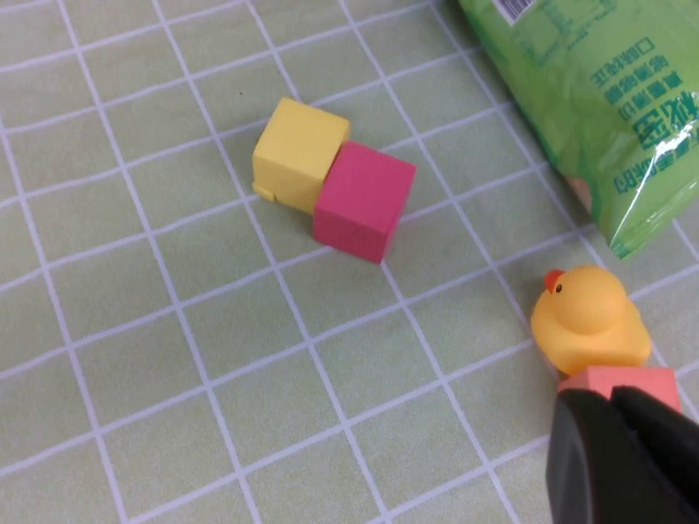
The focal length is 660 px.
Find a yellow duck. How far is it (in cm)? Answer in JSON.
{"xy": [585, 319], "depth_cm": 28.0}
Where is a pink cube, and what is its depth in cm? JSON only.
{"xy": [365, 191], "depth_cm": 30.0}
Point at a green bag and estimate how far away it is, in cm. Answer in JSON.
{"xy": [601, 73], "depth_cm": 31.0}
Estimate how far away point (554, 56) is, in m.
0.33
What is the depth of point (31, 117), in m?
0.35
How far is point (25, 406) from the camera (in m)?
0.29
